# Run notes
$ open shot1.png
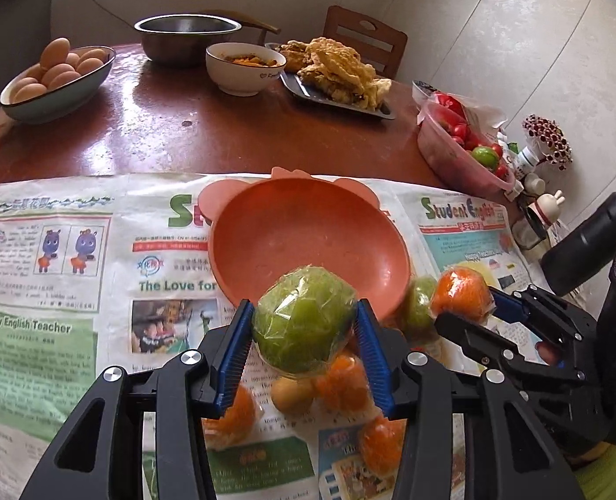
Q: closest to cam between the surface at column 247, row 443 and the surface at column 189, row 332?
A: the surface at column 247, row 443
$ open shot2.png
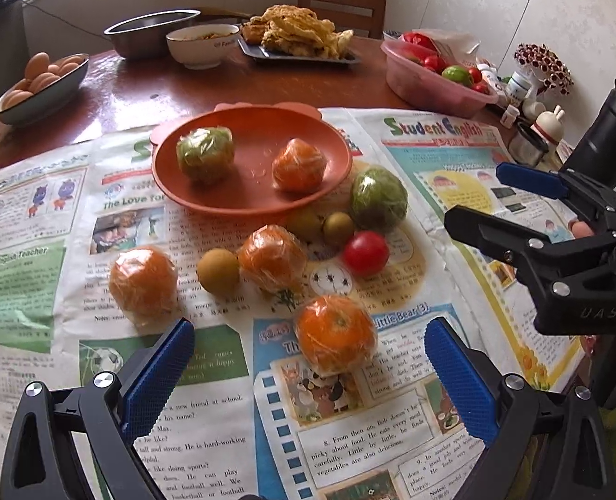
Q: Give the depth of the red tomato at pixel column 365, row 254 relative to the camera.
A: 17.5 cm
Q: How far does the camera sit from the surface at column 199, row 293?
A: 16.4 cm
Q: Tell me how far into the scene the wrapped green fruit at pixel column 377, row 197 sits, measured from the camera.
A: 18.7 cm
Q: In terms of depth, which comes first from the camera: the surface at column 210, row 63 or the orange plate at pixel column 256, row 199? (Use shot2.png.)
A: the orange plate at pixel column 256, row 199
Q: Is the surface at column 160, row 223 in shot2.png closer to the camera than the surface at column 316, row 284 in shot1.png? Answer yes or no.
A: no
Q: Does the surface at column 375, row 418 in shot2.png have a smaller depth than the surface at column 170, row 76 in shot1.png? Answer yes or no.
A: yes
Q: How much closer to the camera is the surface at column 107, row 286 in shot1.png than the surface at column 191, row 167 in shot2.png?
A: 3.5 cm
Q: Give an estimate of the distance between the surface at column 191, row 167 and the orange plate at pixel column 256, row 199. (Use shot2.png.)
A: 5.5 cm
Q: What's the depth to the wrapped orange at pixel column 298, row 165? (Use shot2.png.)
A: 19.2 cm
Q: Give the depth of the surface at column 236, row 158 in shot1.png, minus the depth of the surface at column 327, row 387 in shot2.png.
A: 11.0 cm
